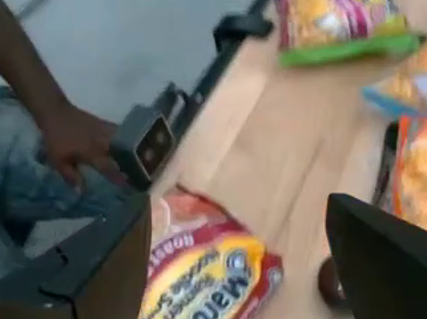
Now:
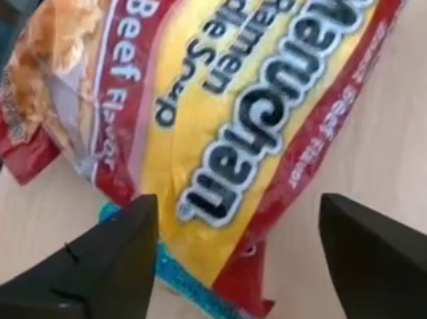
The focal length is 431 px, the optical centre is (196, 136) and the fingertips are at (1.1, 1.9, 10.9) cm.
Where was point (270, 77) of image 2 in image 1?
out of view
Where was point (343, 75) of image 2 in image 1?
out of view
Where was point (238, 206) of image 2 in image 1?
out of view
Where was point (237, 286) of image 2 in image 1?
out of view
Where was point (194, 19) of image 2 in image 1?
[167, 282]
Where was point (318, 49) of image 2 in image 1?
[220, 308]
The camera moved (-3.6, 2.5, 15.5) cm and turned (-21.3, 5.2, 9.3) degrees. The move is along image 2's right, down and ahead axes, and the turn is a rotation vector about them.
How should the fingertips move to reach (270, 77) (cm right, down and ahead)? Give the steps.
Same point in image 1: out of view, so can't triangulate
Depth by eye ≈ 11.7 cm
Right of the camera = (x - centre x) * depth / focal length = (270 - 196) * 11.7 / 431 = 2.0 cm
Down from the camera = (y - centre y) * depth / focal length = (77 - 136) * 11.7 / 431 = -1.6 cm
Offset = (right, down, depth) - fingertips = (2.0, -1.6, 11.7) - (1.1, 1.9, 10.9) = (0.9, -3.5, 0.8) cm
Between the fingers? no
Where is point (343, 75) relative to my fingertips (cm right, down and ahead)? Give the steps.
Same point in image 1: out of view, so can't triangulate
Depth by eye ≈ 11.9 cm
Right of the camera = (x - centre x) * depth / focal length = (343 - 196) * 11.9 / 431 = 4.1 cm
Down from the camera = (y - centre y) * depth / focal length = (75 - 136) * 11.9 / 431 = -1.7 cm
Offset = (right, down, depth) - fingertips = (4.1, -1.7, 11.9) - (1.1, 1.9, 10.9) = (3.0, -3.6, 1.0) cm
Between the fingers? no
